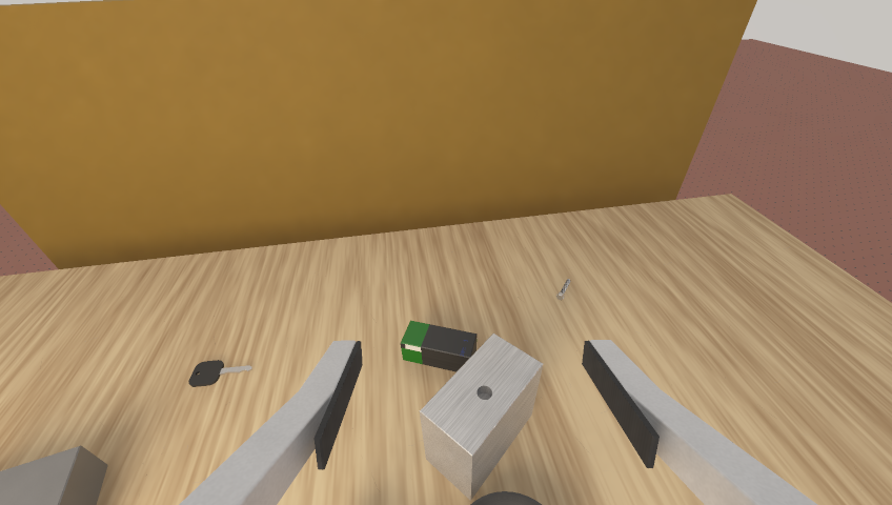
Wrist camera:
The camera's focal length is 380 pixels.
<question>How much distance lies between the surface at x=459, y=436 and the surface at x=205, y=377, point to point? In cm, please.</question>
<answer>27.4</answer>
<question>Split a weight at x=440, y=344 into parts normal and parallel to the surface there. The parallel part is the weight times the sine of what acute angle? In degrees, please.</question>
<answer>1</answer>
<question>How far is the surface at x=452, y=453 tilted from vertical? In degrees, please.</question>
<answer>0</answer>
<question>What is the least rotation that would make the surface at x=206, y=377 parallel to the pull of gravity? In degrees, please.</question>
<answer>90</answer>
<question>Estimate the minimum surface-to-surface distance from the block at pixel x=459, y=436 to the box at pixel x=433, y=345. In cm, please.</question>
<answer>2.0</answer>
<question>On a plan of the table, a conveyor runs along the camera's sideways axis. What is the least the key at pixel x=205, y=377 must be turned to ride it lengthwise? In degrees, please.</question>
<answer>6</answer>
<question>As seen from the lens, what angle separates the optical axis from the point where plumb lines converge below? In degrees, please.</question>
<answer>51</answer>
